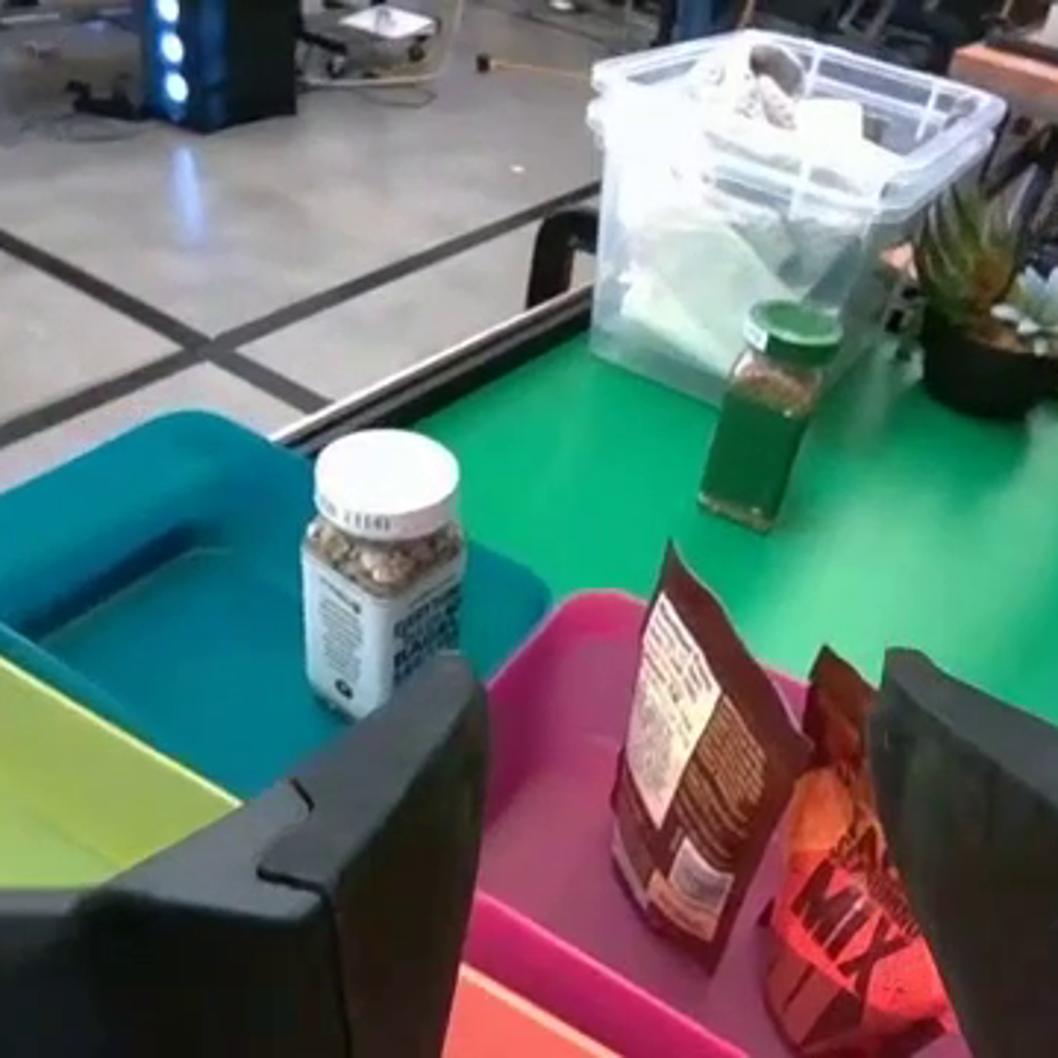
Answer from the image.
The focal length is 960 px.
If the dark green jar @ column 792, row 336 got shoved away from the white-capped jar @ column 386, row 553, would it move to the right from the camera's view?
yes
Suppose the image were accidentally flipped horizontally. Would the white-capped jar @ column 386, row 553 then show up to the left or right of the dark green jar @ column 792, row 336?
right
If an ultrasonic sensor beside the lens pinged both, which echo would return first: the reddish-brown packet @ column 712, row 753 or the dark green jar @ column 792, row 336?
the reddish-brown packet
